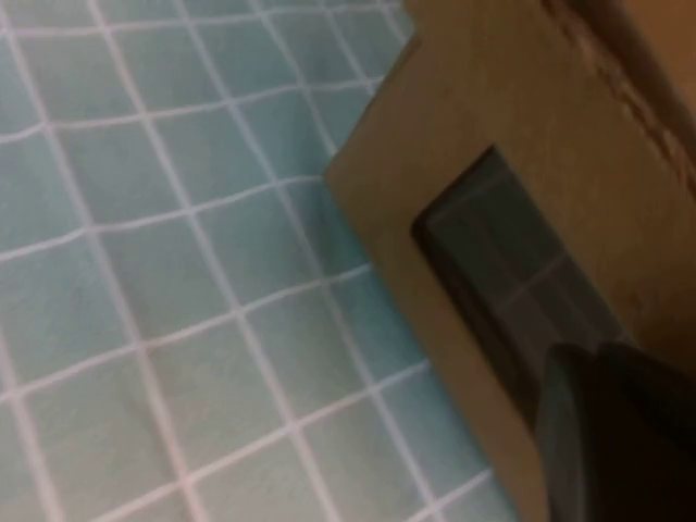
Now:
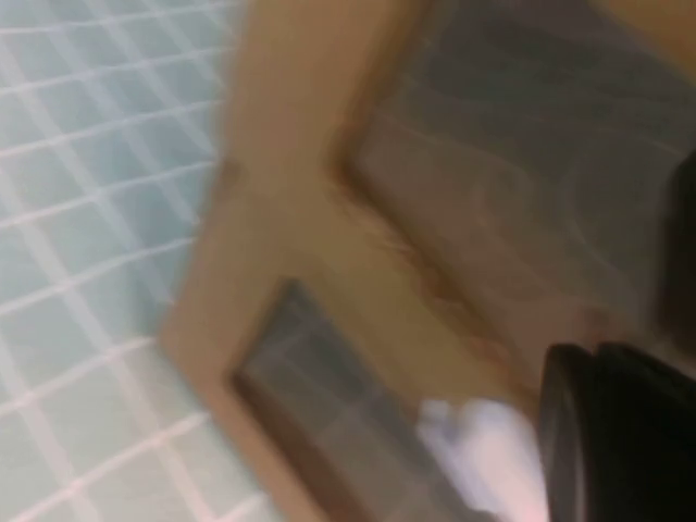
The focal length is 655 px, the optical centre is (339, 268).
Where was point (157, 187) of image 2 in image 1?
[328, 24]
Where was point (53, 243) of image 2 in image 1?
[224, 56]
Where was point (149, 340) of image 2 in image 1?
[315, 178]
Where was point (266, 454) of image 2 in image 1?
[438, 313]
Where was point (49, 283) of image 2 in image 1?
[218, 96]
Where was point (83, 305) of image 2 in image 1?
[251, 126]
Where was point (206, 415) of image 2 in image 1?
[368, 267]
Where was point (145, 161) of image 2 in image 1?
out of view
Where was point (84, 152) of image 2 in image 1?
out of view
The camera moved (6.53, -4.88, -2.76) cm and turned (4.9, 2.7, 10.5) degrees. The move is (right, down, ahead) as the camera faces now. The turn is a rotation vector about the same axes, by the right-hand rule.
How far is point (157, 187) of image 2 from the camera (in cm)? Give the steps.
In image 1: (328, 24)
Lens distortion: small
Without the rotation = (328, 24) rotated by (-4.9, -2.7, -10.5) degrees = (260, 94)
Parallax in x = 260 - 157 = 103 px
Pixels from centre = 260 - 339 = -79 px
Depth = (focal length · move right - pixels from centre · move ahead) / parallax = (655 · 6.53 - (-79) · (-2.76)) / 103 = (4277.15 - 218.04) / 103 = 4059.11 / 103 = 39.4 cm
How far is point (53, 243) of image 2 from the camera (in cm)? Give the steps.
In image 1: (224, 56)
Lens distortion: small
Without the rotation = (224, 56) rotated by (-4.9, -2.7, -10.5) degrees = (164, 141)
Parallax in x = 164 - 53 = 111 px
Pixels from centre = 164 - 339 = -175 px
Depth = (focal length · move right - pixels from centre · move ahead) / parallax = (655 · 6.53 - (-175) · (-2.76)) / 111 = (4277.15 - 483) / 111 = 3794.15 / 111 = 34.2 cm
